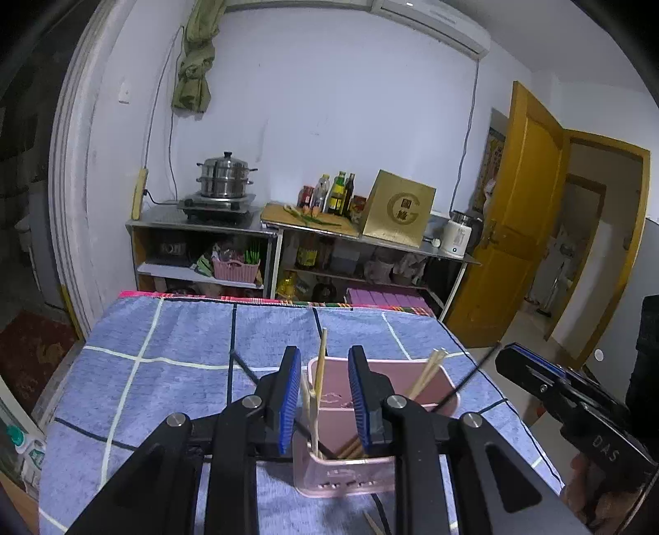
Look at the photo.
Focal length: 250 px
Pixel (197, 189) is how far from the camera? ~130.4 cm
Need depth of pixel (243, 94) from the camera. ~107.6 cm
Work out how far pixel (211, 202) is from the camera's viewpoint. ~99.0 cm
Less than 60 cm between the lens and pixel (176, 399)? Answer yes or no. Yes
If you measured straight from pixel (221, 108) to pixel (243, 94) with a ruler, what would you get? ~15.1 cm
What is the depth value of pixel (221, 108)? ~109.8 cm
